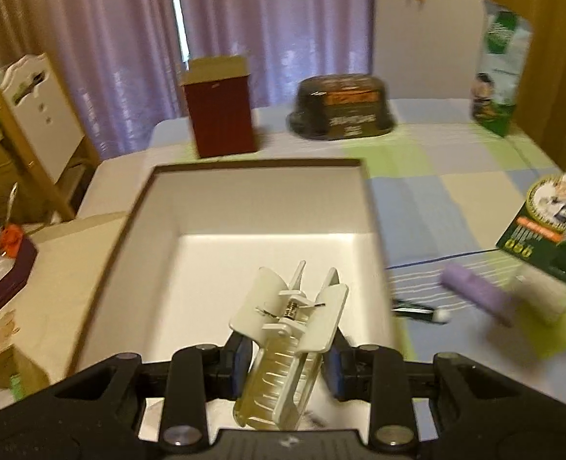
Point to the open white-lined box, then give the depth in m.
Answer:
(249,186), 0.424 m

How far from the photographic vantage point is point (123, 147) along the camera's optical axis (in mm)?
1619

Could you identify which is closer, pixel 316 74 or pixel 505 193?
pixel 505 193

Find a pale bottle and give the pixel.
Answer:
(540, 295)

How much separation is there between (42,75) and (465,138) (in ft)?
4.111

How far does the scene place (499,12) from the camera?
525 mm

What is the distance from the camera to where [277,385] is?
0.123m

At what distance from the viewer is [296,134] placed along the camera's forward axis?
0.660 metres

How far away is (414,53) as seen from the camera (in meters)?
1.080

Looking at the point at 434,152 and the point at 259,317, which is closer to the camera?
the point at 259,317

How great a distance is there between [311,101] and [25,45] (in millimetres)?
1535

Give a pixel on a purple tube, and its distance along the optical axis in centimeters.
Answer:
(477, 291), 37.2 centimeters

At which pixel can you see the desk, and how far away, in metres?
[443, 167], 0.571 metres

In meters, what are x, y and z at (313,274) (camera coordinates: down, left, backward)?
(0.052, -0.036, -0.425)

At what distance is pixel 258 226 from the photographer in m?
0.465

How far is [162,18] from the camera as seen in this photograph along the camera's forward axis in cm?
125.8

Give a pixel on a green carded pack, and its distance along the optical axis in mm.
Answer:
[560, 237], 205 mm

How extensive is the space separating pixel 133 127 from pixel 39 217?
0.738m

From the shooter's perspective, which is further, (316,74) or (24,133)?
(316,74)

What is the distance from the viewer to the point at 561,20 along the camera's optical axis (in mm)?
615

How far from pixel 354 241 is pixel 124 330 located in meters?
0.296

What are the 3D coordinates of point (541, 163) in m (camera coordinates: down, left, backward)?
(-0.138, -0.513, -0.579)
